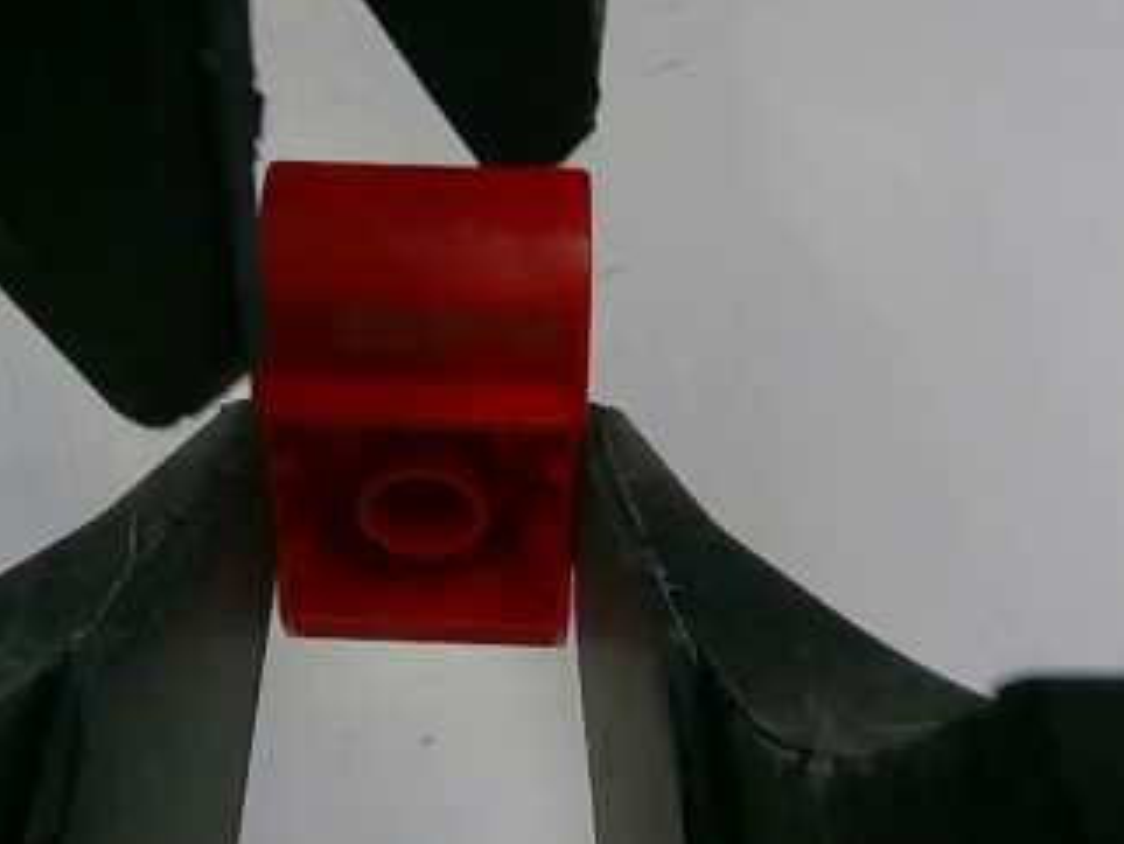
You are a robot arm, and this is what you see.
**Jaw opening for the small red plastic brick near <425, 376>? Use centimeters. Roughly is fine.**
3

**Report the depth value at the small red plastic brick near <425, 376>. Use centimeters. Roughly is fine.**
13

